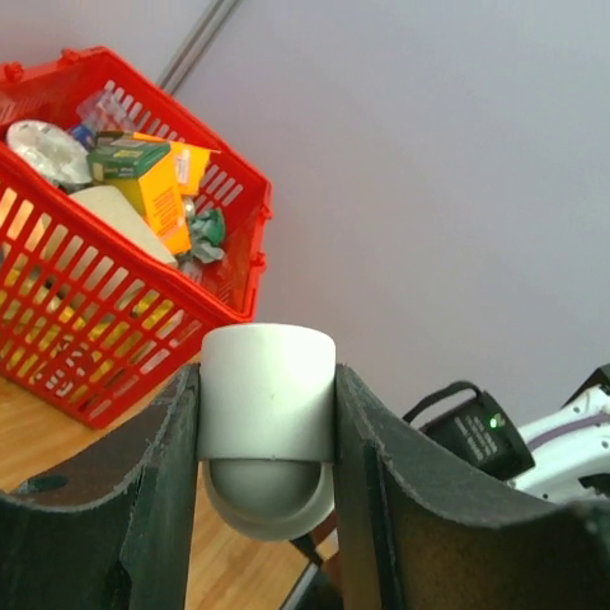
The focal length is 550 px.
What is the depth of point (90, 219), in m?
0.440
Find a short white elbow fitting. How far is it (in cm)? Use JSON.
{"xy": [264, 441], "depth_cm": 12.1}
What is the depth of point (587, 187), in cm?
73.4
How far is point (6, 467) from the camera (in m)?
0.510
